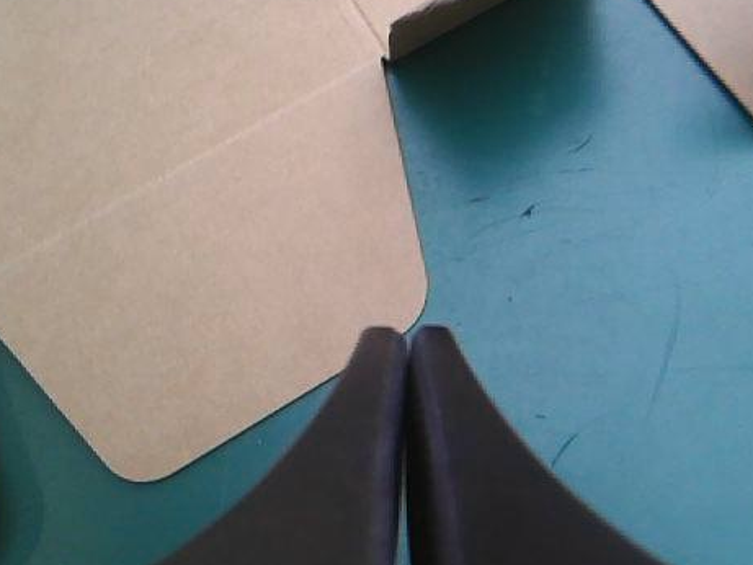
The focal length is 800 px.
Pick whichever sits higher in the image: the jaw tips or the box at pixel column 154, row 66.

the box at pixel column 154, row 66

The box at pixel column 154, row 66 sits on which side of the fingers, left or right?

left

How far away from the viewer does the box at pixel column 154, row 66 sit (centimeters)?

33.4

